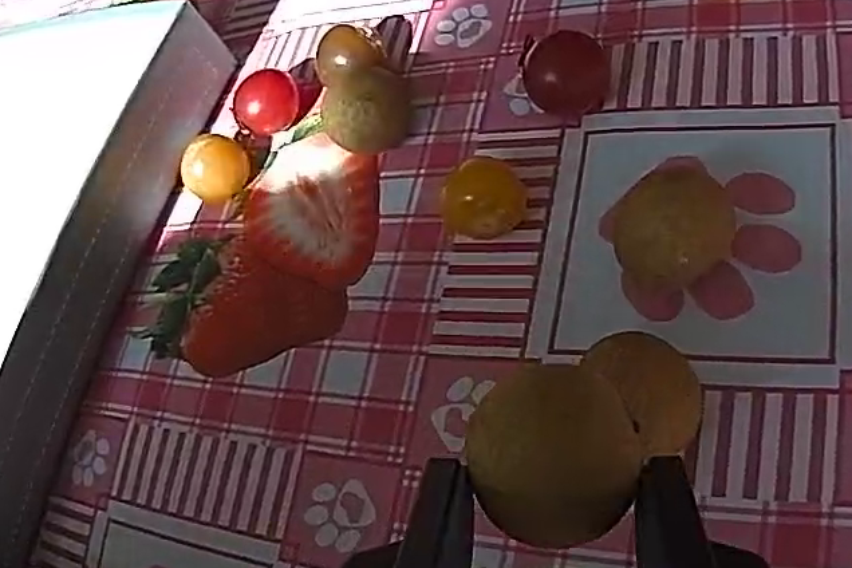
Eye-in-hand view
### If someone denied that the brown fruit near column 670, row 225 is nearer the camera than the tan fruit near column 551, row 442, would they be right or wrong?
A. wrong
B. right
B.

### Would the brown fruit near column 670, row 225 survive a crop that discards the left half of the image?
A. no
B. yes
B.

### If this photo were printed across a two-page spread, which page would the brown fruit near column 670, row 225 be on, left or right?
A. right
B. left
A.

